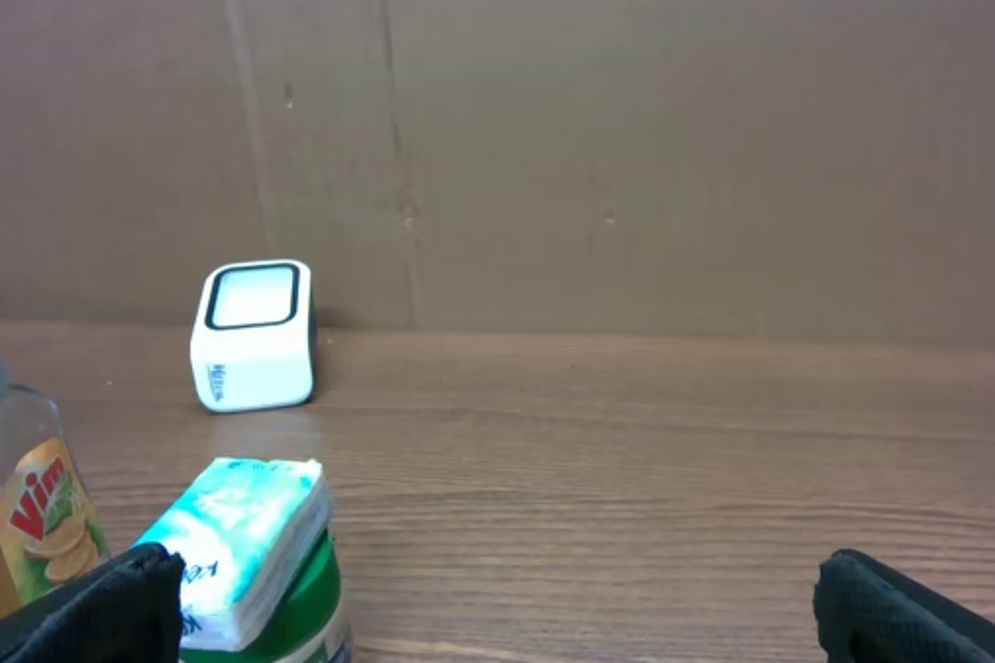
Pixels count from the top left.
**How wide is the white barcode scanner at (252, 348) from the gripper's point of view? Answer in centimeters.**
9.3 centimeters

